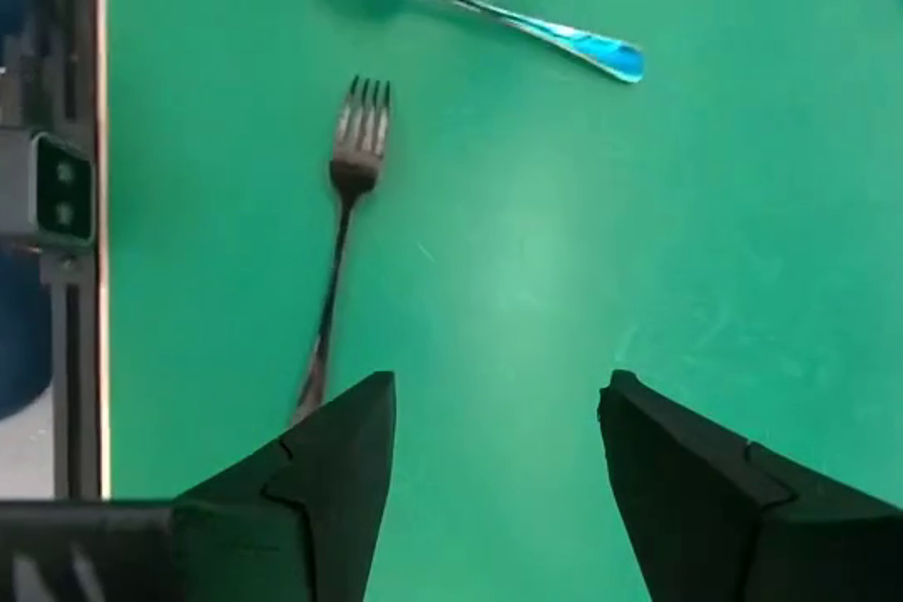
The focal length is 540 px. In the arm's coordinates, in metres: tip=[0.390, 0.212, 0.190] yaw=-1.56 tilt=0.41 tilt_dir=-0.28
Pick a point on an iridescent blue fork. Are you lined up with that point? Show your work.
Iridescent blue fork: pixel (612, 56)
Spot straight below the gripper: (425, 347)
Gap right in the image ≈ 0.106 m
Gap up in the image ≈ 0.164 m
Image right, in the arm's axes = (cos(yaw), sin(yaw)) = (cos(-1.56), sin(-1.56)) = (0.011, -1.000)
Image up, in the arm's axes = (-sin(yaw), cos(yaw)) = (1.000, 0.011)
Move = gap right × image right + gap up × image up = 0.106 × (0.011, -1.000) + 0.164 × (1.000, 0.011) = (0.165, -0.104) m
Target = tip + move = (0.390, 0.212) + (0.165, -0.104) = (0.555, 0.108) m
Length of the move = √(0.165² + (-0.104)²) = 0.195 m
Lined up (within 0.02 m)? 0.195 ≥ 0.02, so no
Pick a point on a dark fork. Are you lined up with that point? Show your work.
Dark fork: pixel (357, 161)
Spot straight below the gripper: (425, 347)
Gap right in the image ≈ -0.036 m
Gap up in the image ≈ 0.095 m
Image right, in the arm's axes = (cos(yaw), sin(yaw)) = (cos(-1.56), sin(-1.56)) = (0.011, -1.000)
Image up, in the arm's axes = (-sin(yaw), cos(yaw)) = (1.000, 0.011)
Move = gap right × image right + gap up × image up = -0.036 × (0.011, -1.000) + 0.095 × (1.000, 0.011) = (0.095, 0.037) m
Target = tip + move = (0.390, 0.212) + (0.095, 0.037) = (0.485, 0.249) m
Length of the move = √(0.095² + 0.037²) = 0.102 m
Lined up (within 0.02 m)? 0.102 ≥ 0.02, so no
